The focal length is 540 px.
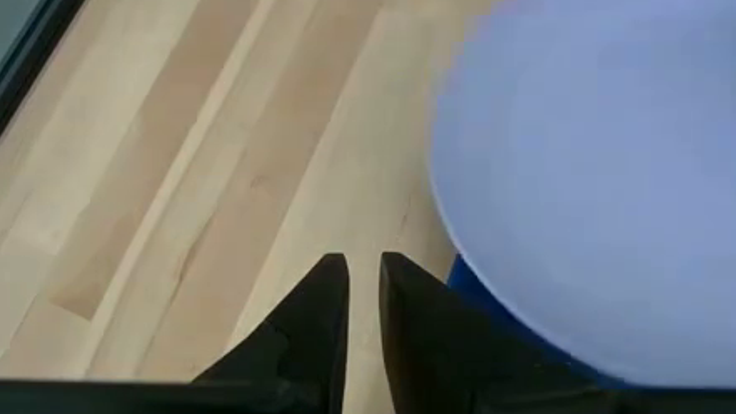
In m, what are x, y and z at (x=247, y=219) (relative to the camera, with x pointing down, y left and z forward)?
(0.009, 0.085, 0.374)

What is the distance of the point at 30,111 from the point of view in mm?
408

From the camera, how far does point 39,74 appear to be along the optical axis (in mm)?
418

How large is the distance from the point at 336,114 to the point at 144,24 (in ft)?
0.615

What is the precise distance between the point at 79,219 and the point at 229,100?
14.3cm

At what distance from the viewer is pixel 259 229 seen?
0.371 meters

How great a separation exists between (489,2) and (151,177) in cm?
29.1

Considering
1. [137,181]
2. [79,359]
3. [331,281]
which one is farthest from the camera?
[137,181]

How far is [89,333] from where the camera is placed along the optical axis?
1.158 feet

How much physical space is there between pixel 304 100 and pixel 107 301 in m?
0.201

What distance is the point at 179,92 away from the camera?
408mm

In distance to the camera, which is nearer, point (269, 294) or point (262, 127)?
point (269, 294)

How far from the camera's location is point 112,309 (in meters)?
0.357

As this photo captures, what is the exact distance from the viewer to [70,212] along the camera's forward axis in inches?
14.97

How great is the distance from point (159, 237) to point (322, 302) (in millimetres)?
322

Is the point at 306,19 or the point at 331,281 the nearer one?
the point at 331,281

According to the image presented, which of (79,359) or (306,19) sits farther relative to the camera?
(306,19)

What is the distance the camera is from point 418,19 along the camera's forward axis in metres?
0.420

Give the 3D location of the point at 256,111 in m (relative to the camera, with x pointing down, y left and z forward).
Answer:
(-0.072, 0.085, 0.400)

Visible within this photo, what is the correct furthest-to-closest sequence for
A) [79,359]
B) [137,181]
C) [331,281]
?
[137,181] → [79,359] → [331,281]

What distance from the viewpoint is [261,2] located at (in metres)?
0.431

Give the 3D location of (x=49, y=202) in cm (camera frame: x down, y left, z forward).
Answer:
(-0.3, 24.1, 38.3)

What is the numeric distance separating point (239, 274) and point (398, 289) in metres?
0.289
